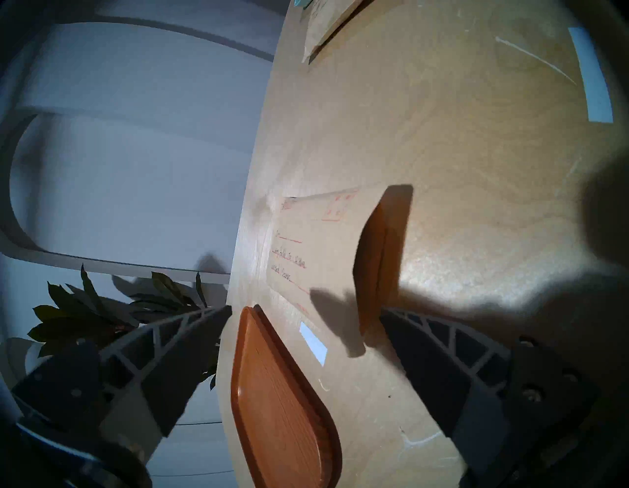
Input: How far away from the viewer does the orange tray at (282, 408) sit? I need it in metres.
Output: About 0.204 meters
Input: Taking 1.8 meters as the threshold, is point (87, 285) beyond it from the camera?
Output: No
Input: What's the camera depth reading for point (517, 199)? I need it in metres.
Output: About 0.074 meters
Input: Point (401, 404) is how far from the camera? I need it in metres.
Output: About 0.104 meters
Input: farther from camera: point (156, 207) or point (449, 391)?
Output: Point (156, 207)
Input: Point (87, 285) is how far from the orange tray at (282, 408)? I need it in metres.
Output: About 1.213 meters
